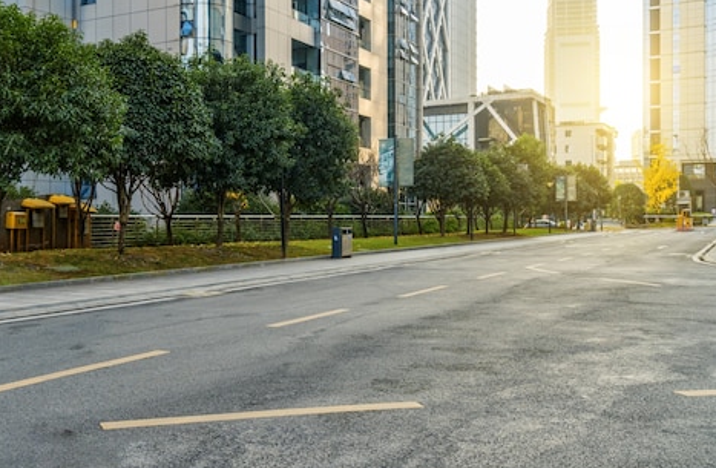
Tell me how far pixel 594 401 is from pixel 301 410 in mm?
2412

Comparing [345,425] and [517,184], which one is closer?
[345,425]

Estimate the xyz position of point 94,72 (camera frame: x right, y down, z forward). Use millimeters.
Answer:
(-6692, -4084, 18984)

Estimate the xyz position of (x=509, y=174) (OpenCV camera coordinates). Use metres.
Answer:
(12.36, -4.90, 63.05)

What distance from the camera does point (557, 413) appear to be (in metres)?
6.03

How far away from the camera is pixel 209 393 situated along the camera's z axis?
6591 millimetres

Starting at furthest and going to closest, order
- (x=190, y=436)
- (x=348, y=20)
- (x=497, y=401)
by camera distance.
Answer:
(x=348, y=20) → (x=497, y=401) → (x=190, y=436)

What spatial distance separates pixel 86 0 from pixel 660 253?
3960 cm

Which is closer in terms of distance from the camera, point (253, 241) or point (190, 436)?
point (190, 436)

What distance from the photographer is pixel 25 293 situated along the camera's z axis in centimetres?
1626

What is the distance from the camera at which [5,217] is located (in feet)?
80.7

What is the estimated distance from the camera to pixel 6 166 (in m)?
18.2

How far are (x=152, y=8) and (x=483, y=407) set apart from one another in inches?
1845

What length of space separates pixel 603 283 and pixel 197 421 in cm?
1431

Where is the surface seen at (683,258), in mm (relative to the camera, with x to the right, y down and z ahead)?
(12060, 895, 29162)

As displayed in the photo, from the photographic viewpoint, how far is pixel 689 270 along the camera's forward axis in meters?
22.5

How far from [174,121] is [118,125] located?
351cm

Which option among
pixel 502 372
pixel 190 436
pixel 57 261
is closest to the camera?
pixel 190 436

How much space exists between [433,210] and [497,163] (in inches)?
308

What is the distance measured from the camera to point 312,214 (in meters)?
47.0

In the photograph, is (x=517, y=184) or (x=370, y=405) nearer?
(x=370, y=405)

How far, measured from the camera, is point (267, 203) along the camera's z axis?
152 ft

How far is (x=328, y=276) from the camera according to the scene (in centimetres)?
2123
